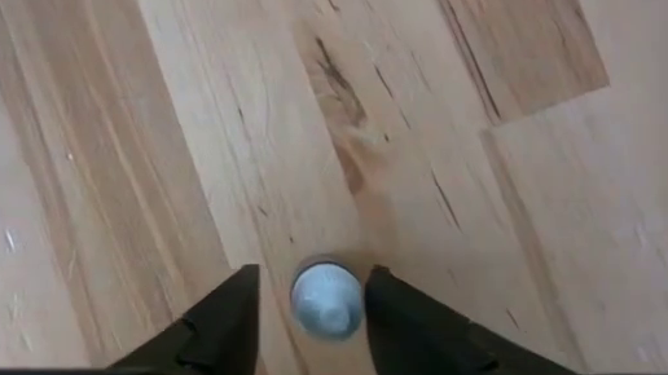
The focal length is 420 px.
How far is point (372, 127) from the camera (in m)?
0.134
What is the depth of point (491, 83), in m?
0.132
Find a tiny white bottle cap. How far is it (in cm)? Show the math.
Pixel: (325, 296)
Opposite edges: (327, 263), (327, 339)
Size in pixels = 339 - 263 = 76 px
Actual size ~ 1.9 cm
Depth = focal length * actual size / size in pixels = 420 * 1.9 / 76 = 10.5 cm
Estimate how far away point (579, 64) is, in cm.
13.2
